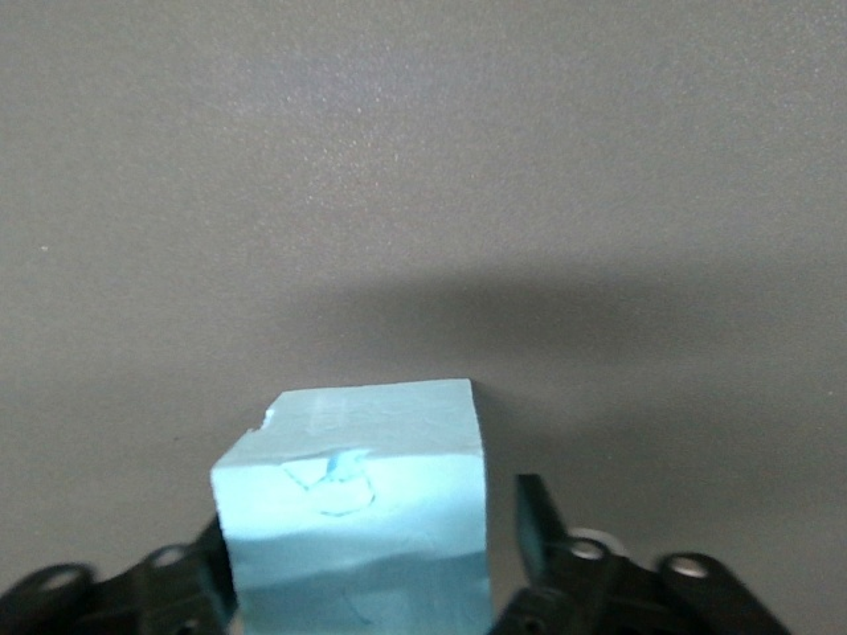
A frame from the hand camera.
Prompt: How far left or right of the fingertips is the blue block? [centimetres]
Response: 0.6 cm left

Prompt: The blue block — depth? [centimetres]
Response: 10.8 cm

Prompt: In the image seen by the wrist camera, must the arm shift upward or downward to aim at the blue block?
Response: up

